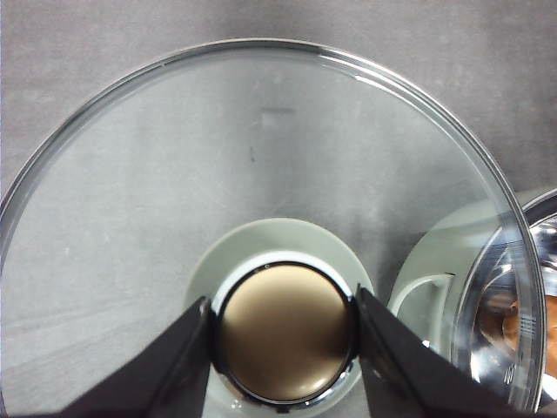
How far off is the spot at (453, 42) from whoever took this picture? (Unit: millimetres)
It's roughly 423 millimetres from the lens.

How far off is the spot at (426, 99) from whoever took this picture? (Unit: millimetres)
It's roughly 181 millimetres from the lens.

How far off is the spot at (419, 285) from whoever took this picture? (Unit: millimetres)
It's roughly 261 millimetres from the lens.

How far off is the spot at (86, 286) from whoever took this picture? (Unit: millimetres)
It's roughly 363 millimetres from the lens.

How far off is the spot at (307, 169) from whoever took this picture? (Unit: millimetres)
It's roughly 394 millimetres from the lens.

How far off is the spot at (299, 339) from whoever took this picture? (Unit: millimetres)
It's roughly 113 millimetres from the lens.

